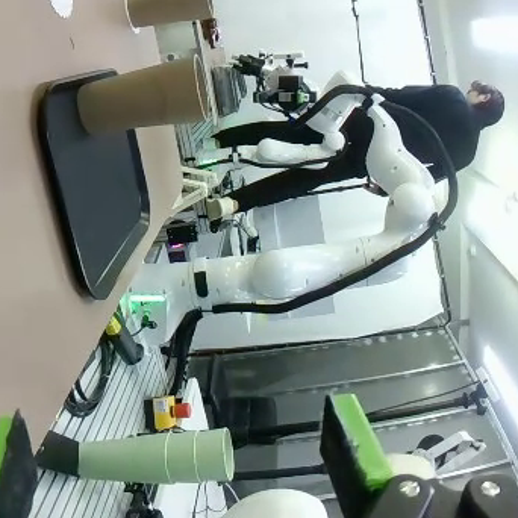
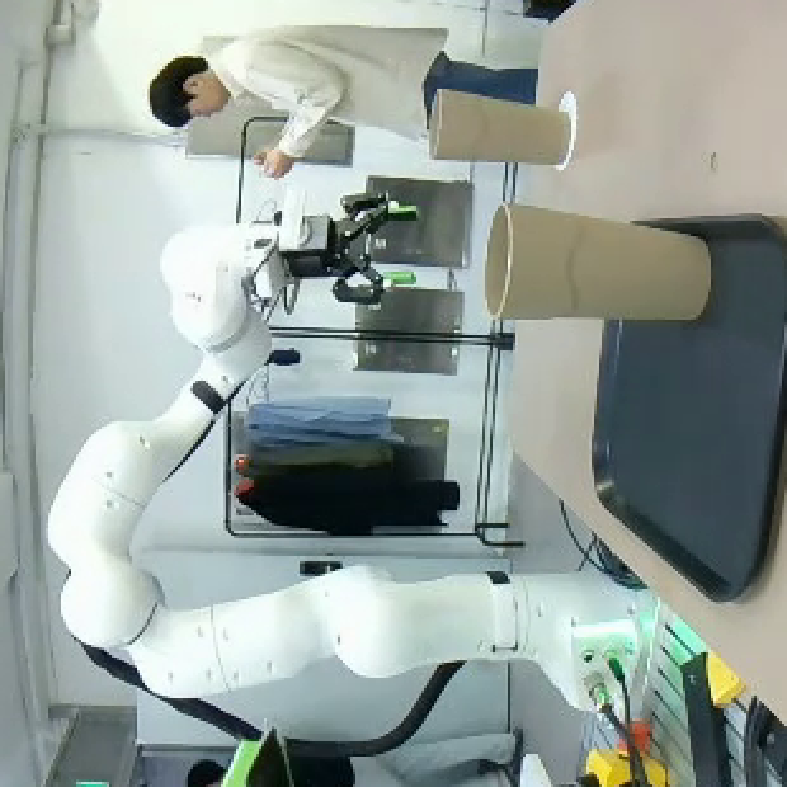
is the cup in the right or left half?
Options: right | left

right

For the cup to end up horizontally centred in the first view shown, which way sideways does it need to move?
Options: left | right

right

